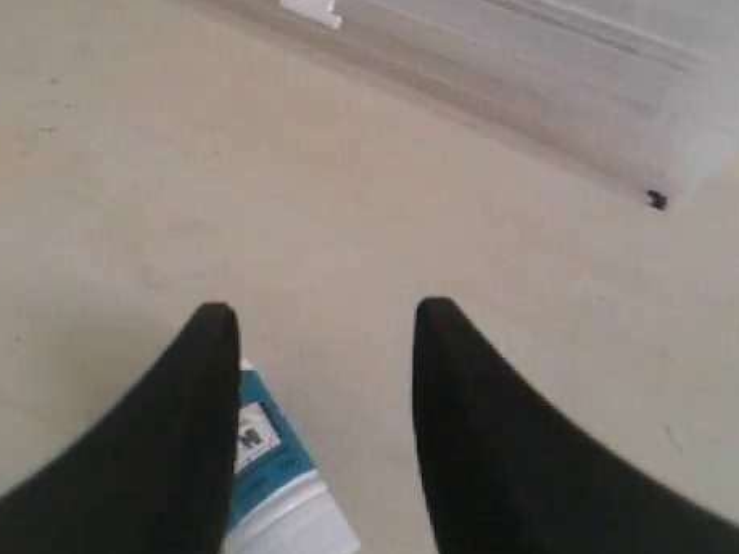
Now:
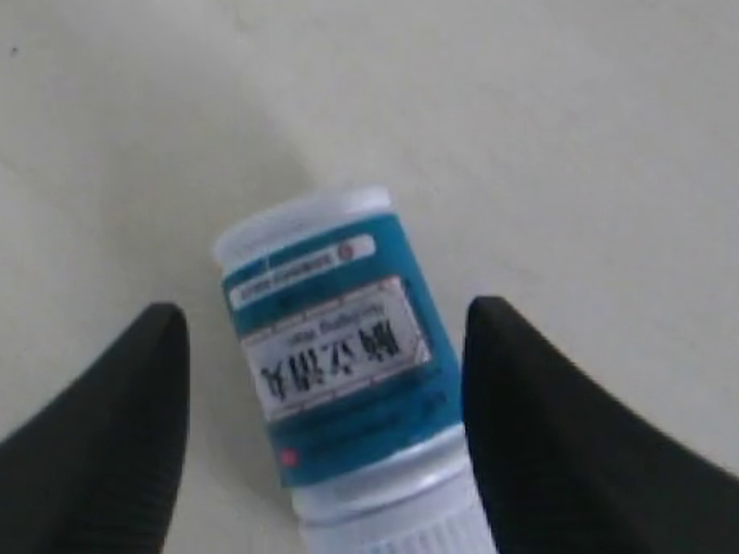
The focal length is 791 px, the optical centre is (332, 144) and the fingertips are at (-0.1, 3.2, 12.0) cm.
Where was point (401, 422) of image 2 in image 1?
[269, 479]
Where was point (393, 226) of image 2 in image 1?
[251, 376]
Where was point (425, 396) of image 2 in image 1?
[281, 462]
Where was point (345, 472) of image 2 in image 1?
[244, 515]
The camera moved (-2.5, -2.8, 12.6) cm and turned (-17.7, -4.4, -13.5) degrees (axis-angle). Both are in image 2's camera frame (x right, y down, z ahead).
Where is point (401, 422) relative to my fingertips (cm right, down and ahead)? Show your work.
In image 1: (269, 479)
Lens distortion: small
Without the rotation = (269, 479) rotated by (17.7, 4.4, 13.5) degrees = (289, 203)
Disparity in y = 203 − 422 = -219 px
Pixels from centre = 203 − 144 = 59 px
Depth = (focal length × move down − pixels from centre × move ahead) / disparity = (791 × (-2.8) − 59 × 12.6) / (-219) = (-2214.8 − 743.4) / (-219) = -2958.2 / (-219) = 13.5 cm
Right of the camera = (x − centre x) × depth / focal length = (401 − 332) × 13.5 / 791 = 1.2 cm
Down from the camera = (y − centre y) × depth / focal length = (422 − 144) × 13.5 / 791 = 4.7 cm
Offset = (right, down, depth) − fingertips = (1.2, 4.7, 13.5) − (-0.1, 3.2, 12.0) = (1.3, 1.5, 1.5) cm
Between the fingers? no
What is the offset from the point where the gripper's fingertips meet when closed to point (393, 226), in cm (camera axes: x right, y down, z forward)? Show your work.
In image 1: (251, 376)
Lens distortion: small
Without the rotation = (251, 376) rotated by (17.7, 4.4, 13.5) degrees = (292, 110)
Disparity in y = 110 − 226 = -116 px
Pixels from centre = 110 − 144 = -34 px
Depth = (focal length × move down − pixels from centre × move ahead) / disparity = (791 × (-2.8) − (-34) × 12.6) / (-116) = (-2214.8 − (-428.4)) / (-116) = -1786.4 / (-116) = 15.4 cm
Right of the camera = (x − centre x) × depth / focal length = (393 − 332) × 15.4 / 791 = 1.2 cm
Down from the camera = (y − centre y) × depth / focal length = (226 − 144) × 15.4 / 791 = 1.6 cm
Offset = (right, down, depth) − fingertips = (1.2, 1.6, 15.4) − (-0.1, 3.2, 12.0) = (1.3, -1.6, 3.4) cm
Between the fingers? no
